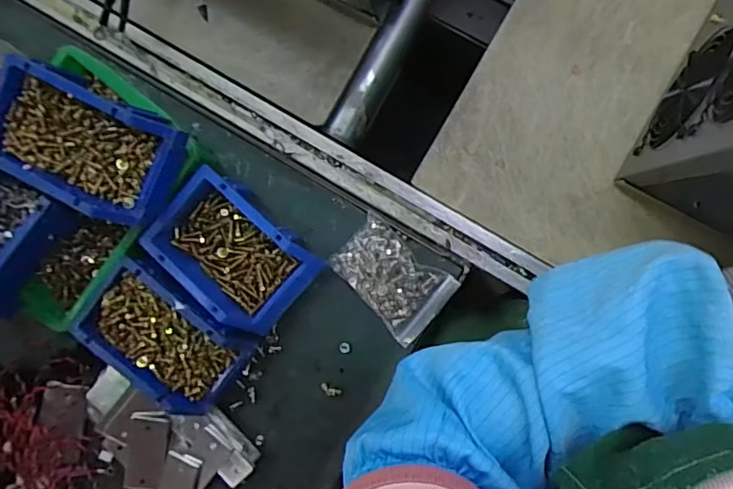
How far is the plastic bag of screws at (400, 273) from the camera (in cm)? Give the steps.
Endpoints: (347, 241), (434, 318)
Actual size: about 12.5 cm
Size in the image = sqrt((434 - 347)^2 + (318 - 241)^2) = 116 px
Focal length: about 530 px
Distance = focal length * actual size / size in the image = 530 * 12.5 / 116 = 57.1 cm
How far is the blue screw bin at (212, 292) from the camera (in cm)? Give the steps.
Endpoints: (168, 206), (288, 308)
Actual size: about 16.9 cm
Size in the image = sqrt((288 - 168)^2 + (308 - 206)^2) = 157 px
Distance = focal length * actual size / size in the image = 530 * 16.9 / 157 = 57.1 cm
